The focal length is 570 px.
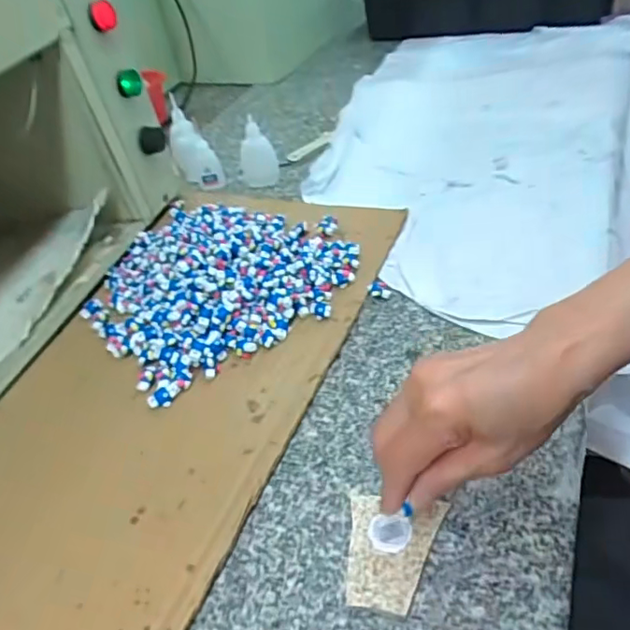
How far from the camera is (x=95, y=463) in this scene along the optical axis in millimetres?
432

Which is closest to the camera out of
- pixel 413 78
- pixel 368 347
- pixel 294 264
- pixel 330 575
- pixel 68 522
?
pixel 330 575

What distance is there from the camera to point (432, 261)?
1.830 ft

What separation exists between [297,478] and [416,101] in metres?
0.62

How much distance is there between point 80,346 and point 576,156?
0.58 meters

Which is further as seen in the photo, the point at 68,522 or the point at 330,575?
the point at 68,522

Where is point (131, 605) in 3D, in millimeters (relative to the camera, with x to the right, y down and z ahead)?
(-111, 175, 342)

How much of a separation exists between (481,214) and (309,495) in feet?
1.21

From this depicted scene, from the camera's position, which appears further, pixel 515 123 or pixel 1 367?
pixel 515 123

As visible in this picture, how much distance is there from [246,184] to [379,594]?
0.56 meters

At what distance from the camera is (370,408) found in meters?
0.44

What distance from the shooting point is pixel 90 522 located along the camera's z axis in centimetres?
39.3

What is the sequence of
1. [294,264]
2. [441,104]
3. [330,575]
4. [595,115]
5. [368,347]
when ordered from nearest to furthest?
[330,575], [368,347], [294,264], [595,115], [441,104]

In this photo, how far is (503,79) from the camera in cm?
81.9

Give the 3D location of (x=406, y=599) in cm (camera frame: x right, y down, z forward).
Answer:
(5.2, 16.3, 32.3)

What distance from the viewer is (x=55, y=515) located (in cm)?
40.2

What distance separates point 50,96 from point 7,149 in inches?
3.24

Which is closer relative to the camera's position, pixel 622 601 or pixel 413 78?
pixel 622 601

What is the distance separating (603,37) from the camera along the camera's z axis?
88.6 centimetres

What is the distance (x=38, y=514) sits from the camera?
1.332 feet

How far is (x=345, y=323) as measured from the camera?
50.6 centimetres

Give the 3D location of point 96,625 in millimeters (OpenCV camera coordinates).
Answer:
(-130, 185, 337)
